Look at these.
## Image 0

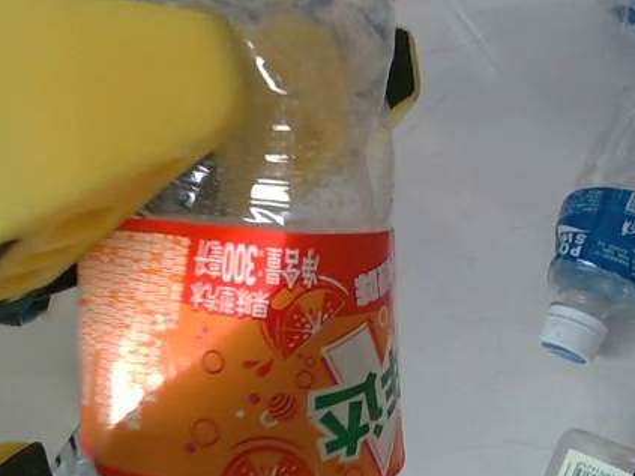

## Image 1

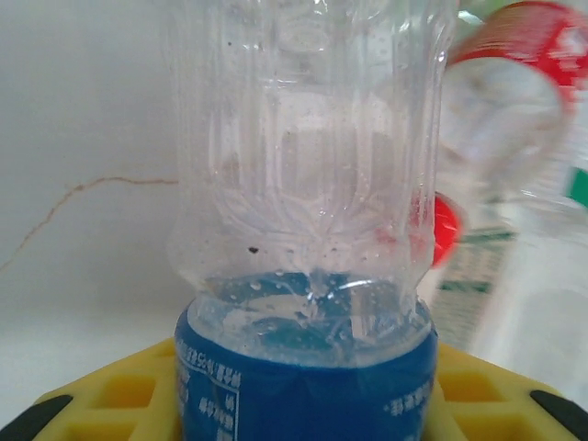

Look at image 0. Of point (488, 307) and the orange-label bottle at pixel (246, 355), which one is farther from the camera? point (488, 307)
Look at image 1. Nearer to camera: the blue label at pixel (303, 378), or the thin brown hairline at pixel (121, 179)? blue label
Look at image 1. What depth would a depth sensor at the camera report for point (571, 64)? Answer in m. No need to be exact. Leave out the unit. 0.15
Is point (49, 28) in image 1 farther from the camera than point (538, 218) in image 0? no
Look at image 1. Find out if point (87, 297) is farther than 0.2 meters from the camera no
